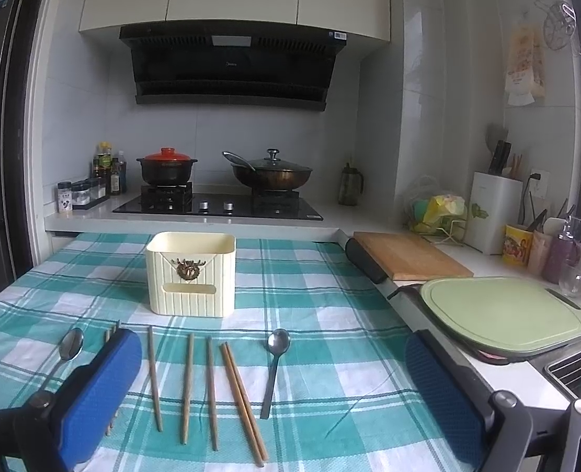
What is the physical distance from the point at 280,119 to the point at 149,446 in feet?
4.72

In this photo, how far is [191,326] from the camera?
20.81 inches

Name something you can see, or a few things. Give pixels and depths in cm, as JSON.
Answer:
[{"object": "cream holder", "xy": [192, 274], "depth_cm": 53.4}, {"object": "wooden chopsticks", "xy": [243, 402], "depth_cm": 36.7}]

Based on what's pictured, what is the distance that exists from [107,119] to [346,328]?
1466mm

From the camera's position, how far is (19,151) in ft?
2.44

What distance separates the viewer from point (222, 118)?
1.43 m

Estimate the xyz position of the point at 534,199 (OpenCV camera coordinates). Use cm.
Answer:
(75.4, -11.2, 77.5)

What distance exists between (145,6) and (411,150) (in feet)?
3.78

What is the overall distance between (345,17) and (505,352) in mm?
1214

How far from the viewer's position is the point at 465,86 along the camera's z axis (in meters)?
0.92

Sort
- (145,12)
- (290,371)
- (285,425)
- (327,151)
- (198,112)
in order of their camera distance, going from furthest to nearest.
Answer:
(327,151) → (198,112) → (145,12) → (290,371) → (285,425)

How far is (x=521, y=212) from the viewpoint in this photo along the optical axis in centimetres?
84.1

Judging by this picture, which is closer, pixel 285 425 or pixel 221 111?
pixel 285 425

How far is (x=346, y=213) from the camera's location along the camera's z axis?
128.9 centimetres

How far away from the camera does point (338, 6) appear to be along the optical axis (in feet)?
3.32

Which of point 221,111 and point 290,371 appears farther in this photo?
point 221,111

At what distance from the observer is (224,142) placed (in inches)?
57.61

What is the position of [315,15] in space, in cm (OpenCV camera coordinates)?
(10.6, -83.8, 101.5)
